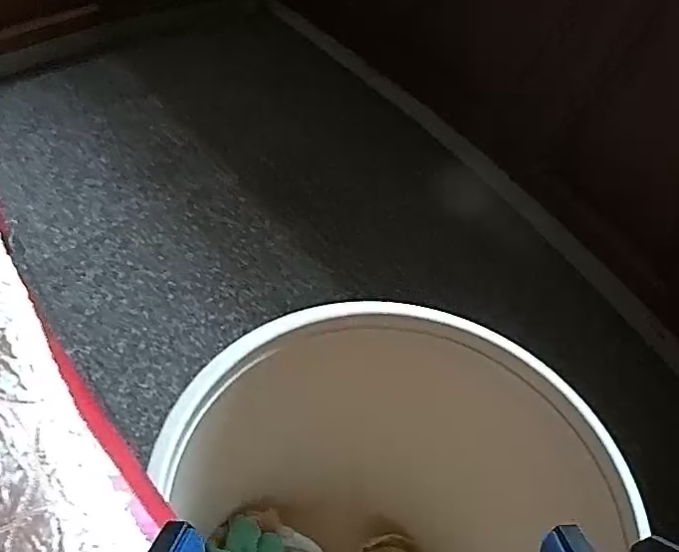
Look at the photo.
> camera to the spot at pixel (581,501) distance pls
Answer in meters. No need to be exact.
0.33 m from the camera.
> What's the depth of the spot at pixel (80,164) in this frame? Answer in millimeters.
Somewhere near 1028 mm.
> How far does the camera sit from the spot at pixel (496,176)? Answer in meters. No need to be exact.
Somewhere near 1.20 m.
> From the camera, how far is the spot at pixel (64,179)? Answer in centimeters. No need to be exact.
Approximately 100 cm.
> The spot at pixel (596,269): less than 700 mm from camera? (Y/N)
N
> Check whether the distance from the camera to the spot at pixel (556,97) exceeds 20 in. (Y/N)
Y
